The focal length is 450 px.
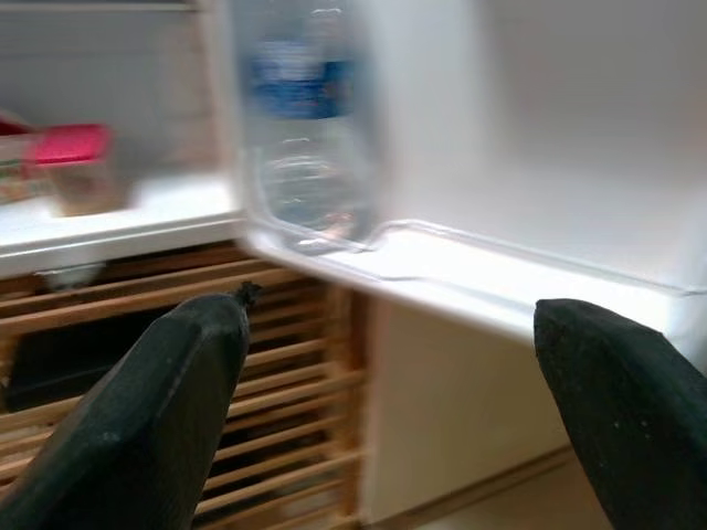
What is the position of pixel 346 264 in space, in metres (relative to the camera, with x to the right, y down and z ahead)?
(-0.009, 0.000, 0.353)

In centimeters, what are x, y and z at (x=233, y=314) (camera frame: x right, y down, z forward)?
(-2.4, 0.9, 8.6)

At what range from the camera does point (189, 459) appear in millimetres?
71

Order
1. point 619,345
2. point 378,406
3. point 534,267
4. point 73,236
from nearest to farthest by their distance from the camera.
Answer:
point 619,345 → point 534,267 → point 73,236 → point 378,406

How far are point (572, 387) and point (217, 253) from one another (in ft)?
1.441

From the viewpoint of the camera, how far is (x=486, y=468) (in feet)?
2.789

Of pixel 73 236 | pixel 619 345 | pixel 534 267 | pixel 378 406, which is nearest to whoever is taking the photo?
pixel 619 345

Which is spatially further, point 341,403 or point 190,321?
point 341,403

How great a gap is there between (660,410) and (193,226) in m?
0.459

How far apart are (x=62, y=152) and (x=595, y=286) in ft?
1.623

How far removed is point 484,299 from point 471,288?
0.012 m

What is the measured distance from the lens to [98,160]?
44.7cm

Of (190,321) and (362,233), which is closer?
(190,321)

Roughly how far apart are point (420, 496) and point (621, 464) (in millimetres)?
872

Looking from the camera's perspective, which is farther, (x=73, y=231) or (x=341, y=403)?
(x=341, y=403)

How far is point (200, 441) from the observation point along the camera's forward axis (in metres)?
0.075

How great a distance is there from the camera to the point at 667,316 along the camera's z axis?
277 millimetres

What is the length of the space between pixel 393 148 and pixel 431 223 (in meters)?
0.078

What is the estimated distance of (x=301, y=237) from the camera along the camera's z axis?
0.367 meters

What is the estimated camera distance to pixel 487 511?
87.7 centimetres

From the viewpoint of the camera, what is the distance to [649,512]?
0.065 meters

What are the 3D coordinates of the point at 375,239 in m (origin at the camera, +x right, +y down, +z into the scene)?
(0.014, -0.020, 0.355)

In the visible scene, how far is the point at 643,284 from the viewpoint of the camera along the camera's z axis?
0.302 m
